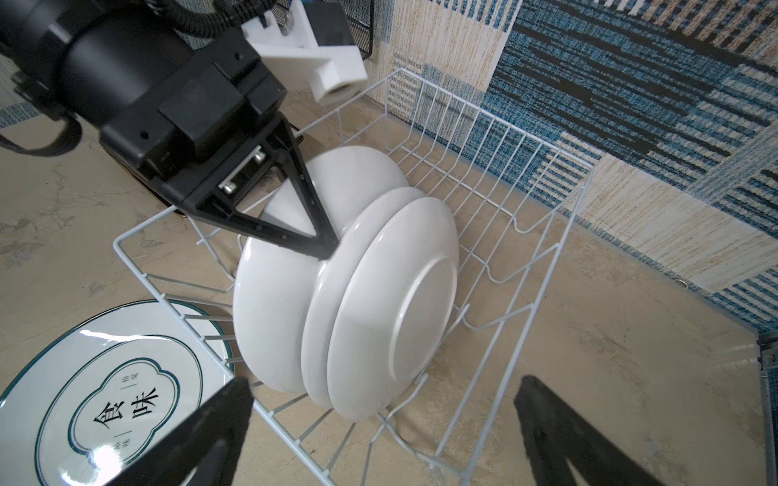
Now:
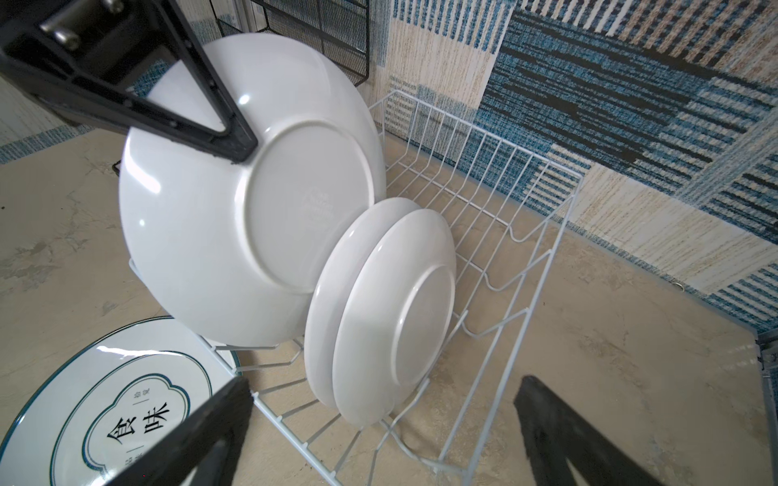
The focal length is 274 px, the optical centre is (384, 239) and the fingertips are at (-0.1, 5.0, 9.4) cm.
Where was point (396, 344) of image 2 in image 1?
[394, 338]
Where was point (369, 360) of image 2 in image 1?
[366, 356]
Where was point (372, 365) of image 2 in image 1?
[369, 361]
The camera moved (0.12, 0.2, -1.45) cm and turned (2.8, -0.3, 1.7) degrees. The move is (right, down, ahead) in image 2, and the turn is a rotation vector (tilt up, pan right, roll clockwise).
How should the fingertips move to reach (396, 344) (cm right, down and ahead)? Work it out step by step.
In image 1: (394, 338)
Lens distortion: small
With the camera's turn undone = (394, 338) rotated by (-2.8, 0.3, -1.7) degrees = (399, 353)
Parallax in y = 353 - 344 = 9 px, too small to triangulate
Depth by eye ≈ 21.3 cm
Right of the camera ≈ 0.9 cm
Down from the camera ≈ 7.6 cm
Offset = (right, down, depth) - fingertips = (0.9, 7.6, 21.3) - (-0.1, 5.0, 9.4) = (1.0, 2.6, 11.9) cm
Between the fingers? no
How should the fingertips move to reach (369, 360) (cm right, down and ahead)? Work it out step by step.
In image 1: (366, 356)
Lens distortion: small, but non-square pixels can throw off triangulation
Depth by eye ≈ 20.6 cm
Right of the camera ≈ -1.1 cm
Down from the camera ≈ 8.5 cm
Offset = (right, down, depth) - fingertips = (-1.1, 8.5, 20.6) - (-0.1, 5.0, 9.4) = (-1.0, 3.5, 11.2) cm
Between the fingers? no
